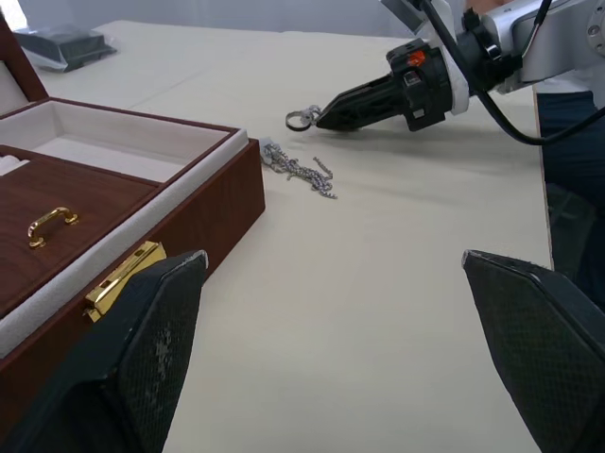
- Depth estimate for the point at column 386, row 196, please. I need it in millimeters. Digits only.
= 253
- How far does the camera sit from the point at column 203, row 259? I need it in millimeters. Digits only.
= 97
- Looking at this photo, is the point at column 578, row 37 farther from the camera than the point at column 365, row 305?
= yep
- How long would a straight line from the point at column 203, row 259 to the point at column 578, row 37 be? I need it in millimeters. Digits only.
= 289
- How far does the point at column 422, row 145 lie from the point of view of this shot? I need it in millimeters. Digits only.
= 306
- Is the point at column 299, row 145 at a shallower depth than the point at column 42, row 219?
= nope
